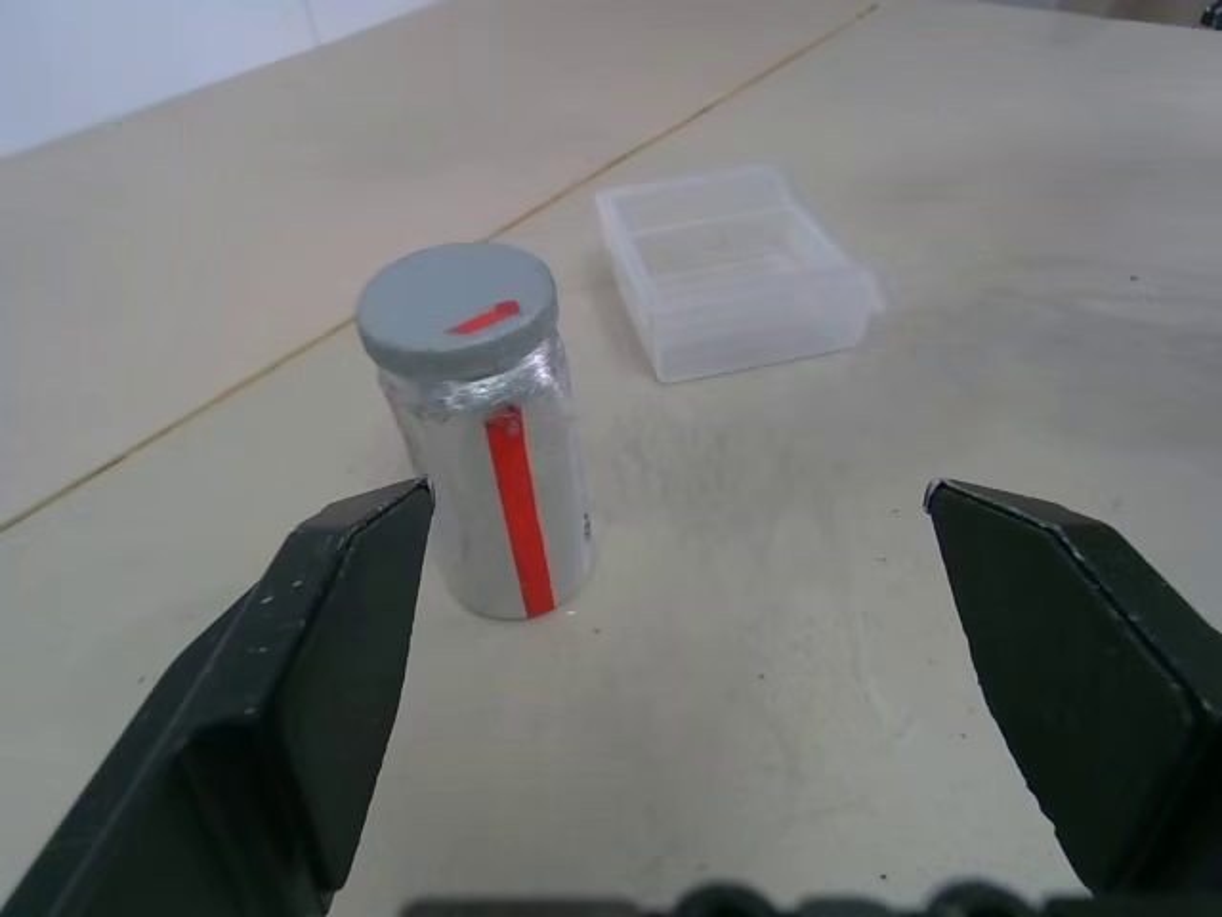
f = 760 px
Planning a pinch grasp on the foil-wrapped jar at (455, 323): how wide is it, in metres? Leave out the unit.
0.044
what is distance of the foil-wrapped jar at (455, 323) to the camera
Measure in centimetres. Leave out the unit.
17.5
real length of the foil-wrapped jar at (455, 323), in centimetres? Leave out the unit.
11.3
